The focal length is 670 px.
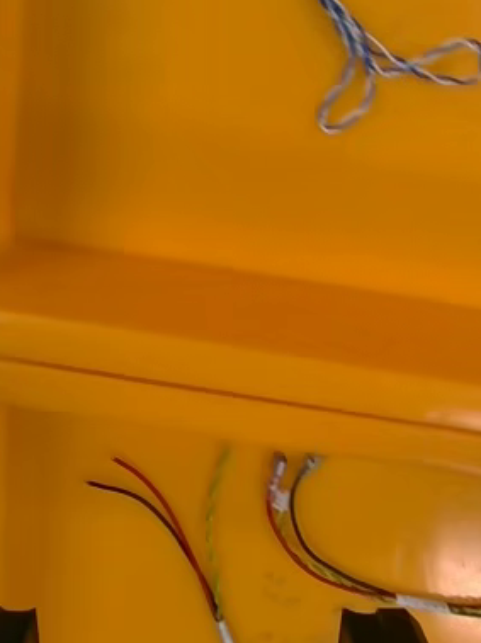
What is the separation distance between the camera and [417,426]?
8.32 inches

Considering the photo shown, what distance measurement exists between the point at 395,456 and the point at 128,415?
0.08 meters

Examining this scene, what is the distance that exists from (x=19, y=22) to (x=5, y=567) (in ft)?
0.79

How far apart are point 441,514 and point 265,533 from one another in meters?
0.08

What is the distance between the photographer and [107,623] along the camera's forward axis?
12.74 inches

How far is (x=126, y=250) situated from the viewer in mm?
261

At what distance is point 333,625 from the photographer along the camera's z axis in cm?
31.9

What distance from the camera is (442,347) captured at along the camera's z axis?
23.0 centimetres

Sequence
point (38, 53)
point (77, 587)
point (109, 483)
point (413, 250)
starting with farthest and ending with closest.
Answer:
point (77, 587), point (109, 483), point (413, 250), point (38, 53)

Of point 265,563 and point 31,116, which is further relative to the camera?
point 265,563

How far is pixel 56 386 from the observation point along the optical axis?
208 mm

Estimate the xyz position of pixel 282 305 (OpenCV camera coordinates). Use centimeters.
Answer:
(1.5, -0.6, 24.1)

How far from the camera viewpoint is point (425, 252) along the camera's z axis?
25.8 centimetres

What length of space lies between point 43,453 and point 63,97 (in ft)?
0.50

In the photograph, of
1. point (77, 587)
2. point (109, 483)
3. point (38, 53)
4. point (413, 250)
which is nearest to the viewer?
point (38, 53)

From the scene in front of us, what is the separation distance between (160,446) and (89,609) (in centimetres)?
9.9

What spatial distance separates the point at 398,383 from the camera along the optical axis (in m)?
0.21

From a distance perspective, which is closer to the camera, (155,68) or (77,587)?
(155,68)

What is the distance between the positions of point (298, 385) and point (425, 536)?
13.4cm

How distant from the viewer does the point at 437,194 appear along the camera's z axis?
250 millimetres

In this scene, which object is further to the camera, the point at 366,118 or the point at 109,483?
the point at 109,483

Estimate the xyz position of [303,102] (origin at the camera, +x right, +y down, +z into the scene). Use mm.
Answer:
(22, -78, 240)

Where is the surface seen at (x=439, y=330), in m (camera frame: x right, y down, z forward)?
(0.070, 0.003, 0.243)
